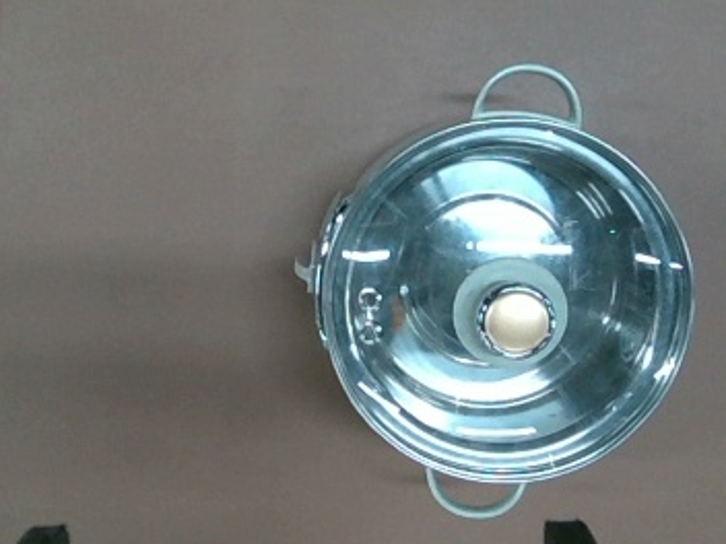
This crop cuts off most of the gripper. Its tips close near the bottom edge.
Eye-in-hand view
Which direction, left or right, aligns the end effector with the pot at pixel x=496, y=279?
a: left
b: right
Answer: b
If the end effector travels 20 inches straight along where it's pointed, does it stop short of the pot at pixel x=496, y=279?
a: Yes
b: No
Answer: b
